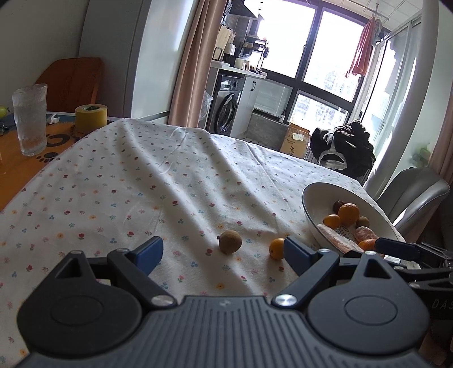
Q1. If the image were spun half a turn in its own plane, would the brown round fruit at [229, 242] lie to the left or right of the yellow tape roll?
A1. left

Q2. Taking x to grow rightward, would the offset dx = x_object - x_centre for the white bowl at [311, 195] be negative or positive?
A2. positive

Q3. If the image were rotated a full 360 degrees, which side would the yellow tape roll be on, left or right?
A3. left

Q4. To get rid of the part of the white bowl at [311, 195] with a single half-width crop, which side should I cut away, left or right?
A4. right

